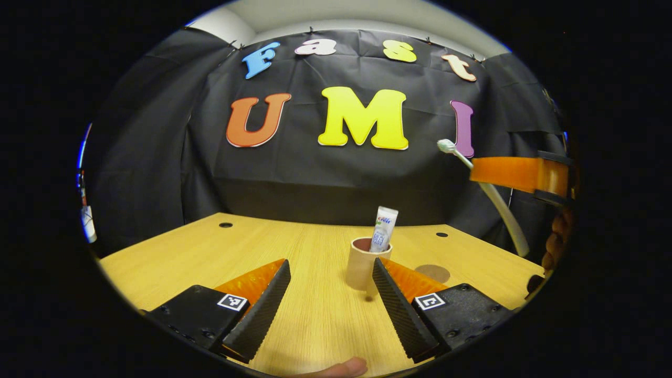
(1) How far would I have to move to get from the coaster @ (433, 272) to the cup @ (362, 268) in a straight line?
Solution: 20.2 centimeters.
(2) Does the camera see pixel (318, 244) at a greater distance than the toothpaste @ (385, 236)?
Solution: Yes.
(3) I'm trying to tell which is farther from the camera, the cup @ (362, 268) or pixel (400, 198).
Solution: Pixel (400, 198).
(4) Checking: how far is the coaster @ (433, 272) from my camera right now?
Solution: 29.3 centimeters.
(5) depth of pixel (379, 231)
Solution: 27.1 centimeters.
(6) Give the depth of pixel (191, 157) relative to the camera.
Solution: 58.9 centimeters.
